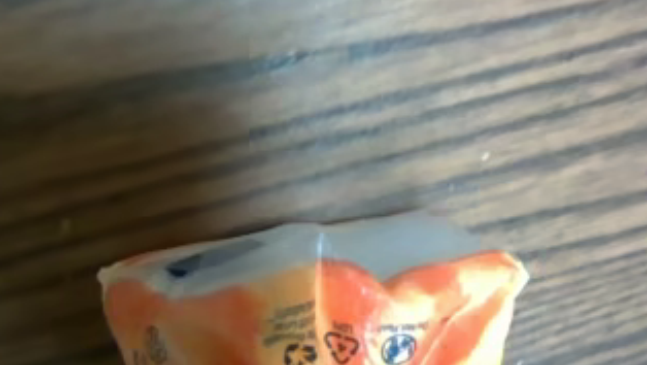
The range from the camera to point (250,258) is 9 cm.
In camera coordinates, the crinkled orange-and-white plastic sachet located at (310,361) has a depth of 8 cm.
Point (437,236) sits 10 cm from the camera.
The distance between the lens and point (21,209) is 9 cm.
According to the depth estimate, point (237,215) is 10 cm from the camera.
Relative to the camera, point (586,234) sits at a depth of 11 cm.
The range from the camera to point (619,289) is 12 cm.
